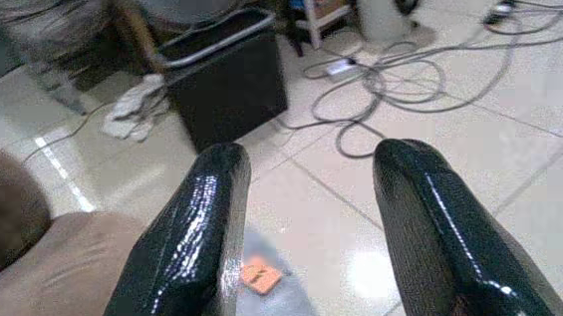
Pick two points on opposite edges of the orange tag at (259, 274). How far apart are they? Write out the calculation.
Real span ≈ 3.6 cm
Opposite edges: (250, 287), (267, 265)
Span in the image = √((267 - 250)² + (287 - 265)²) = 28 px
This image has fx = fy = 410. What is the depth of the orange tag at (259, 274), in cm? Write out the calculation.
Depth = focal length · real span / span in the image = 410 · 3.6 / 28 = 52.7 cm
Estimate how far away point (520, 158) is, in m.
1.03
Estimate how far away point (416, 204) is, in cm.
7.4
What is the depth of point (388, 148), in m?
0.09
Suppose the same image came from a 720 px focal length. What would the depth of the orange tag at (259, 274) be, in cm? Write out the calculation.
Depth = focal length · real span / span in the image = 720 · 3.6 / 28 = 92.6 cm
